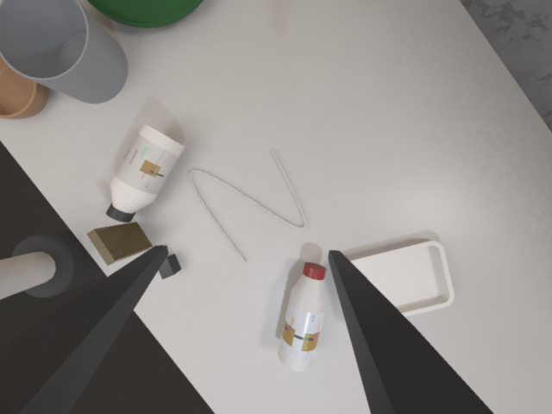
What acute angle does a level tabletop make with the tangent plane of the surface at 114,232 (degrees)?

about 90°

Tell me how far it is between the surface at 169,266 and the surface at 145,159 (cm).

about 14.2 cm

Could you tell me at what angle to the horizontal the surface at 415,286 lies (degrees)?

about 0°

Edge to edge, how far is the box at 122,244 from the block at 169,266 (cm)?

about 2.3 cm

